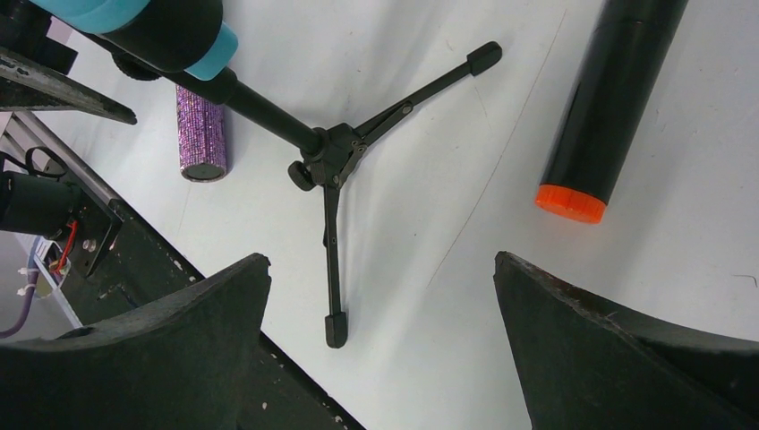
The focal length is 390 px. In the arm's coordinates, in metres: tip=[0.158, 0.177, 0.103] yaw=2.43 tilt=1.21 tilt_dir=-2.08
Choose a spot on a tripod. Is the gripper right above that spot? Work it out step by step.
Tripod: pixel (331, 166)
Where the gripper would land: (455, 282)
Offset right in the picture ≈ -0.067 m
Offset up in the picture ≈ 0.074 m
Picture right, in the arm's axes = (cos(yaw), sin(yaw)) = (cos(2.43), sin(2.43)) = (-0.757, 0.653)
Picture up, in the arm's axes = (-sin(yaw), cos(yaw)) = (-0.653, -0.757)
Move = offset right * picture right + offset up * picture up = -0.067 * (-0.757, 0.653) + 0.074 * (-0.653, -0.757) = (0.002, -0.100) m
New position = tip + move = (0.158, 0.177) + (0.002, -0.100) = (0.160, 0.077) m
Distance to move = sqrt(0.002^2 + (-0.100)^2) = 0.100 m
Lined up (within 0.02 m)? 0.100 >= 0.02, so no
